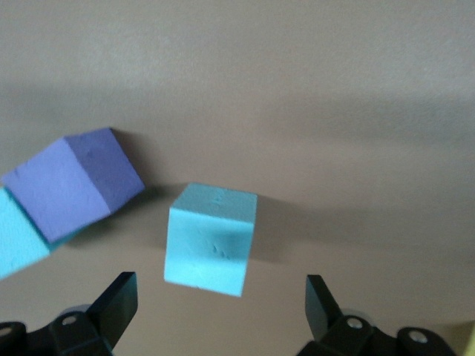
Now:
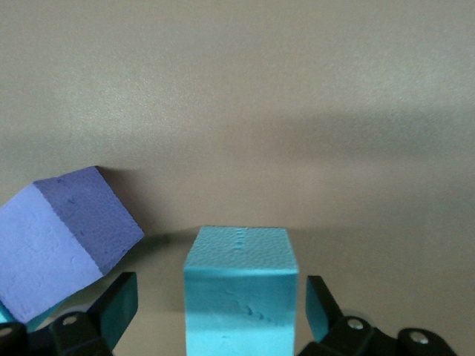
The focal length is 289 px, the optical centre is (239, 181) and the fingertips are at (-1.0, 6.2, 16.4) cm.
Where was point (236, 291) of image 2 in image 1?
[206, 232]
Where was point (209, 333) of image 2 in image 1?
[183, 262]
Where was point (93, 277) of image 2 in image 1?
[104, 214]
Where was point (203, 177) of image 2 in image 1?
[196, 145]
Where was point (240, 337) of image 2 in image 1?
[205, 267]
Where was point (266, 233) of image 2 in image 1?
[239, 196]
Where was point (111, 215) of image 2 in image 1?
[120, 168]
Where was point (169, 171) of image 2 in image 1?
[169, 138]
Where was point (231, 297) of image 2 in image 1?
[202, 236]
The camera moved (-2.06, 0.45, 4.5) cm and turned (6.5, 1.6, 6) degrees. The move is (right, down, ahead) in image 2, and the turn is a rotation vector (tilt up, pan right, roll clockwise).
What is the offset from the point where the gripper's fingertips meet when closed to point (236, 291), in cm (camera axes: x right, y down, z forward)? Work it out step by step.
In image 1: (206, 232)
Lens distortion: small
Without the rotation = (206, 232) rotated by (-6.5, -1.6, -6) degrees = (204, 271)
Shift in x = 204 - 236 = -32 px
Pixels from centre = 204 - 239 = -35 px
Depth = (focal length * move right - pixels from centre * move ahead) / shift = (289 * (-2.06) - (-35) * 4.5) / (-32) = (-595.34 - (-157.5)) / (-32) = -437.84 / (-32) = 13.7 cm
Right of the camera = (x - centre x) * depth / focal length = (236 - 239) * 13.7 / 289 = -0.1 cm
Down from the camera = (y - centre y) * depth / focal length = (291 - 181) * 13.7 / 289 = 5.2 cm
Offset = (right, down, depth) - fingertips = (-0.1, 5.2, 13.7) - (-1.0, 6.2, 16.4) = (0.9, -1.0, -2.7) cm
Between the fingers? maybe
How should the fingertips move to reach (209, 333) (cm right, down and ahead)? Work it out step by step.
In image 1: (183, 262)
Lens distortion: small
Without the rotation = (183, 262) rotated by (-6.5, -1.6, -6) degrees = (183, 305)
Shift in y = 305 - 333 = -28 px
Pixels from centre = 305 - 181 = 124 px
Depth = (focal length * move down - pixels from centre * move ahead) / shift = (289 * 0.45 - 124 * 4.5) / (-28) = (130.05 - 558) / (-28) = -427.95 / (-28) = 15.3 cm
Right of the camera = (x - centre x) * depth / focal length = (209 - 239) * 15.3 / 289 = -1.6 cm
Down from the camera = (y - centre y) * depth / focal length = (333 - 181) * 15.3 / 289 = 8.0 cm
Offset = (right, down, depth) - fingertips = (-1.6, 8.0, 15.3) - (-1.0, 6.2, 16.4) = (-0.6, 1.8, -1.1) cm
Between the fingers? no
